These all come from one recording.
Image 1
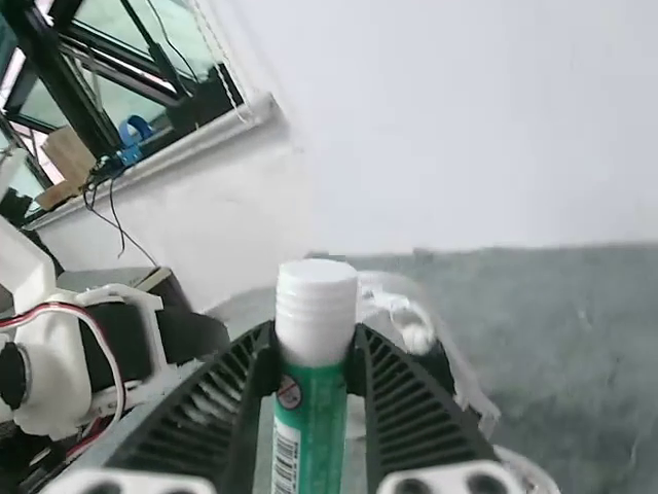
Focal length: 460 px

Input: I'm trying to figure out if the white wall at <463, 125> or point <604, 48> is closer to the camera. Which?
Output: point <604, 48>
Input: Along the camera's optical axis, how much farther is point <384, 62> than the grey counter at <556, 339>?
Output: 7.4cm
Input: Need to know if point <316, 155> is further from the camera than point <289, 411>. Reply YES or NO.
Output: YES
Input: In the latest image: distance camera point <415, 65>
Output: 48.4cm
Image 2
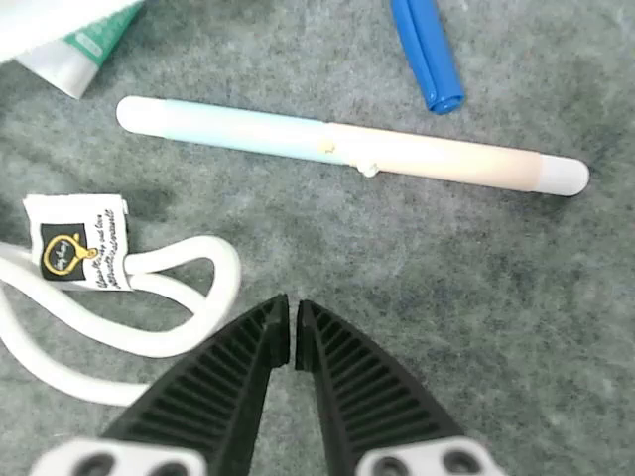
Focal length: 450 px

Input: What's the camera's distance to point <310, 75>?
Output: 14.4cm
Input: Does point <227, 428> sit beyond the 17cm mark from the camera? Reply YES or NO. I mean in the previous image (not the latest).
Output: NO
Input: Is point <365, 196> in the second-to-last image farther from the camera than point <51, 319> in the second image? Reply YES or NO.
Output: YES
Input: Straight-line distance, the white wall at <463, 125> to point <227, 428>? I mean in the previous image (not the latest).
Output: 46.9cm
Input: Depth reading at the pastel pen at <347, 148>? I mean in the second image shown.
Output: 13.7cm
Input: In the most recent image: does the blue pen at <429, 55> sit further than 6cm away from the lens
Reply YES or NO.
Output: YES
